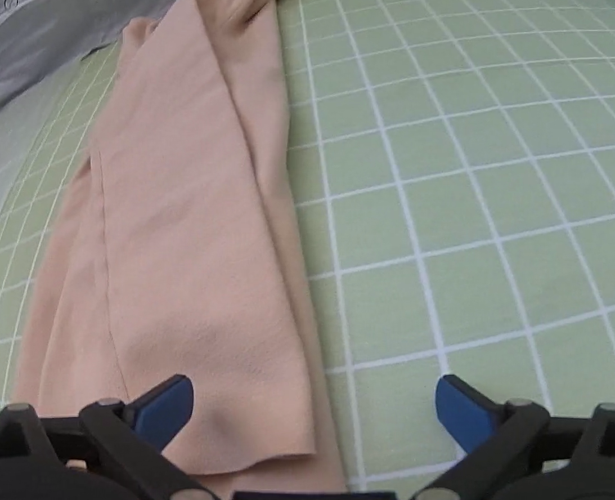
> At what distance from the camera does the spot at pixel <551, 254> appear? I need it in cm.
16.7 cm
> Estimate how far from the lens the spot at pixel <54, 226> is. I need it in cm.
28.7 cm
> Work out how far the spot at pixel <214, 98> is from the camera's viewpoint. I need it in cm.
27.0 cm
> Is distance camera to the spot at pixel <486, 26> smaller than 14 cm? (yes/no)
No
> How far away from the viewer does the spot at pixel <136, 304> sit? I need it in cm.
19.2 cm
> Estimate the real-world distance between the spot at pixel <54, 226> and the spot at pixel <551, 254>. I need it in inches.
13.1 in
